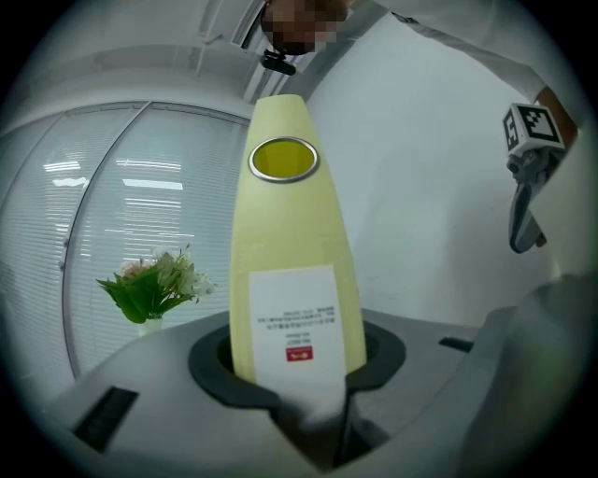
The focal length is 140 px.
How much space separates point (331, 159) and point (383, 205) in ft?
1.92

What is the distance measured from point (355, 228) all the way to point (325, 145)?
0.78 meters

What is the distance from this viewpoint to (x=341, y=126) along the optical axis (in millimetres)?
923

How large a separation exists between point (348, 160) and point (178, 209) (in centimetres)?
101.6

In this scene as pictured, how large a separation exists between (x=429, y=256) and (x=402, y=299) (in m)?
0.21

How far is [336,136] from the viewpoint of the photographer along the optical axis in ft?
3.13

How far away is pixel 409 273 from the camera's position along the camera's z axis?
1.612ft

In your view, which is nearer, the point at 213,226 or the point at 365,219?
the point at 213,226

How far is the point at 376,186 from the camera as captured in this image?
0.68 m

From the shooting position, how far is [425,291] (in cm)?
42.4

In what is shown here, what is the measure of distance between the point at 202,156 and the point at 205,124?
0.958 feet

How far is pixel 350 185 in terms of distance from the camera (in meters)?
0.81

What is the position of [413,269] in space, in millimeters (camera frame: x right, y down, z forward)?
(472, 134, 482)

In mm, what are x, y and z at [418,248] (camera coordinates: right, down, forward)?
(490, 49, 480)

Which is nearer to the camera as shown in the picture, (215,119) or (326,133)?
(215,119)

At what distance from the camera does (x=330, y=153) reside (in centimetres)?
99.1

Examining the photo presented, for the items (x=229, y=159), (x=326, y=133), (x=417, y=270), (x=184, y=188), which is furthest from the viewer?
(x=326, y=133)

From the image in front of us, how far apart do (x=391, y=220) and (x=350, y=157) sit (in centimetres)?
52.0

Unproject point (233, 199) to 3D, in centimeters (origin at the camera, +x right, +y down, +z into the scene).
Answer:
(-34.7, -19.9, 68.7)

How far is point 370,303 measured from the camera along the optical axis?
0.61 m

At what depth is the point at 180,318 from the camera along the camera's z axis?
1.420 feet

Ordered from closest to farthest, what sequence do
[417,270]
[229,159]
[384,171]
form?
[417,270] < [384,171] < [229,159]

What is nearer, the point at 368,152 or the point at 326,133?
the point at 368,152
